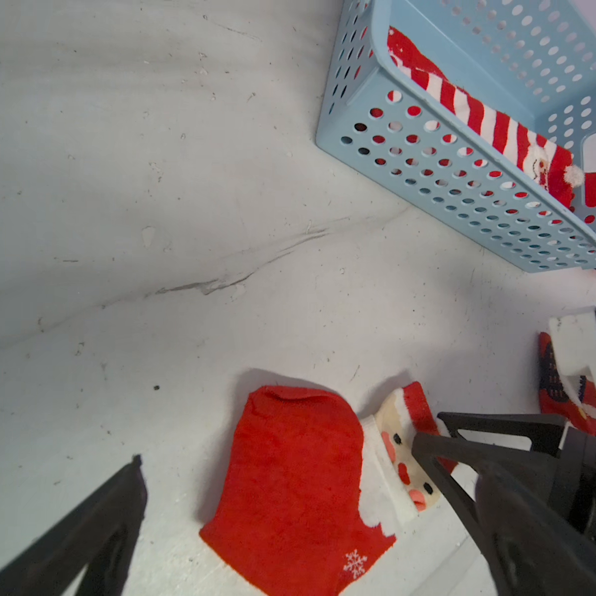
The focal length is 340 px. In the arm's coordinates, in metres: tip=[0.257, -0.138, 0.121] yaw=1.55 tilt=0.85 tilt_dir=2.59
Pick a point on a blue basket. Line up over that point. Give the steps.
Blue basket: at (519, 52)
Going straight down, the gripper lands at: (222, 433)
Gap right in the image ≈ 0.268 m
Gap up in the image ≈ 0.329 m
Image right, in the arm's axes = (cos(yaw), sin(yaw)) = (cos(1.55), sin(1.55)) = (0.021, 1.000)
Image up, in the arm's axes = (-sin(yaw), cos(yaw)) = (-1.000, 0.021)
Move = gap right × image right + gap up × image up = 0.268 × (0.021, 1.000) + 0.329 × (-1.000, 0.021) = (-0.323, 0.275) m
New position = tip + move = (0.257, -0.138) + (-0.323, 0.275) = (-0.066, 0.137) m
Length of the move = √((-0.323)² + 0.275²) = 0.424 m
Already lined up (within 0.02 m)? 0.424 ≥ 0.02, so no
